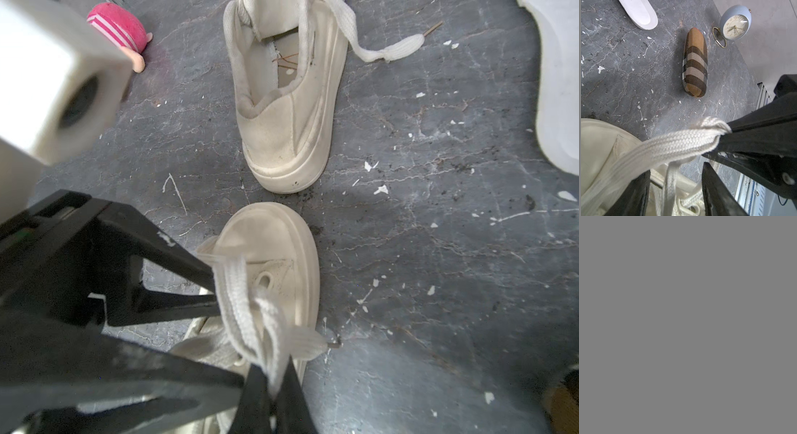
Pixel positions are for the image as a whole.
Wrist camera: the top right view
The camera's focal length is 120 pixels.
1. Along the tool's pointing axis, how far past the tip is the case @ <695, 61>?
I'd say 18.8 cm.
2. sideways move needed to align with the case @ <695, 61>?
Close to 3.8 cm to the right.
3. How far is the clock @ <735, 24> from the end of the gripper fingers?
The fingertips are 41.7 cm from the clock @ <735, 24>.
